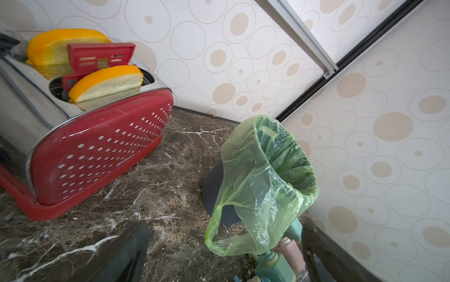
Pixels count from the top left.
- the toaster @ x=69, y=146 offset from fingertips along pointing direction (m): 0.099
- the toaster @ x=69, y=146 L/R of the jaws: left
